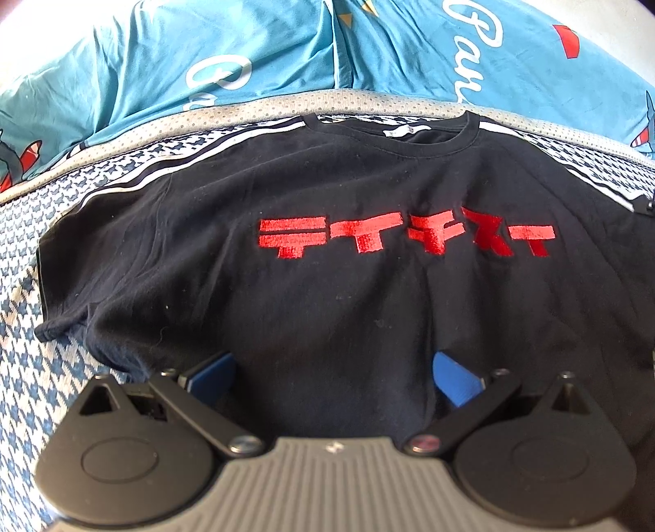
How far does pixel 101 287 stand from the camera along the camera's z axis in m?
0.16

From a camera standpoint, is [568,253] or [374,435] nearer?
[374,435]

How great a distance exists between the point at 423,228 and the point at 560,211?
13.8 cm

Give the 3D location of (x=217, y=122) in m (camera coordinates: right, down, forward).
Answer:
(-0.117, -0.160, 0.259)

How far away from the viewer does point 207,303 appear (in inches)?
5.96

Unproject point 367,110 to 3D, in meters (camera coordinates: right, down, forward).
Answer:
(0.033, -0.170, 0.267)

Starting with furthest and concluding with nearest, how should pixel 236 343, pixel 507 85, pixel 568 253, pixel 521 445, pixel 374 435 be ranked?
1. pixel 507 85
2. pixel 568 253
3. pixel 236 343
4. pixel 374 435
5. pixel 521 445

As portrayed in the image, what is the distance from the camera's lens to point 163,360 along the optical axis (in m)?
0.13

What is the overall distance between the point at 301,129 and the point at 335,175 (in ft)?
0.23

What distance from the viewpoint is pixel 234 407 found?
0.13m

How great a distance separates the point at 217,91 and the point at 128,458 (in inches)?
12.99

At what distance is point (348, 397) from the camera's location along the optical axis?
13.2 cm

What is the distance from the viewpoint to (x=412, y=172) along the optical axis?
0.678 ft

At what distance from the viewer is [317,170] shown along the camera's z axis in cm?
20.5

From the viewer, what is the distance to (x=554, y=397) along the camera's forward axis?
6.8 cm

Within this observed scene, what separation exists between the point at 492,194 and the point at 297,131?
164 millimetres

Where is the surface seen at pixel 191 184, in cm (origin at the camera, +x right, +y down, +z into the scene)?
(-10.6, -7.3, 20.0)

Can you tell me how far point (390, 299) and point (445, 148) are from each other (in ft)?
0.50

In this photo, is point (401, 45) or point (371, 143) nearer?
point (371, 143)

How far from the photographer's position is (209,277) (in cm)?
15.9

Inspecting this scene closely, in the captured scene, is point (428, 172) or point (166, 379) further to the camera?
point (428, 172)

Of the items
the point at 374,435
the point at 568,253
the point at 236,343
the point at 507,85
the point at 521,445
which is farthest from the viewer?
the point at 507,85

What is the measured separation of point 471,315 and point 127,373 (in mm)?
188
